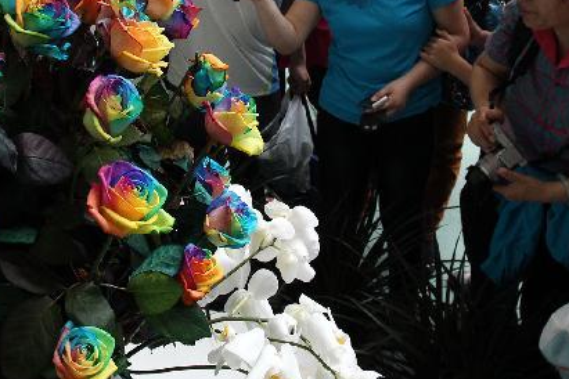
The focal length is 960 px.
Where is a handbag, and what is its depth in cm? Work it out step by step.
Position in the image: (288, 148)
Endpoints: (283, 195), (295, 96)
Size in pixels = sqrt((295 - 283)^2 + (195 - 96)^2) = 100 px
Physical size: about 22.4 cm
Depth = focal length * physical size / size in pixels = 960 * 22.4 / 100 = 215.0 cm
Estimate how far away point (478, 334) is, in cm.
178.4
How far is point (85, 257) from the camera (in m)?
1.02
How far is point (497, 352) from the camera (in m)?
1.79
